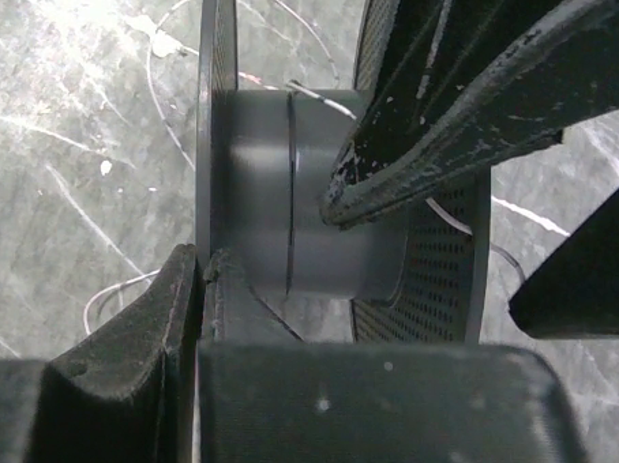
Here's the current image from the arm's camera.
grey hub position in the image: <277, 194>
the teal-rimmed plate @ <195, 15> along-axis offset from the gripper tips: Not in view
